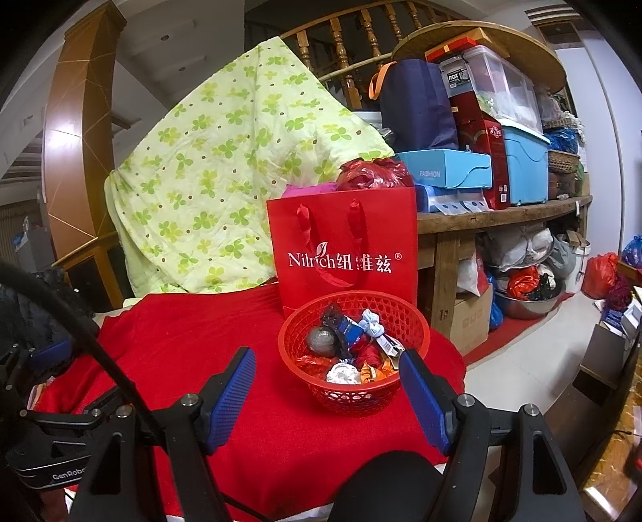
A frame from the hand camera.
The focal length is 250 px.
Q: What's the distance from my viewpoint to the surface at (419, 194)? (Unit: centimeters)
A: 64.6 cm
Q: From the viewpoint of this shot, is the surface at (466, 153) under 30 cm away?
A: no
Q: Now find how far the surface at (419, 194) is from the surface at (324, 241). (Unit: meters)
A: 0.337 m
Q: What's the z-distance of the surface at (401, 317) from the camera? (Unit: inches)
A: 17.3 in
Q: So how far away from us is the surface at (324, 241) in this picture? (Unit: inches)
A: 21.3 in
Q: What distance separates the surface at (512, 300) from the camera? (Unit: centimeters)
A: 99.6 cm
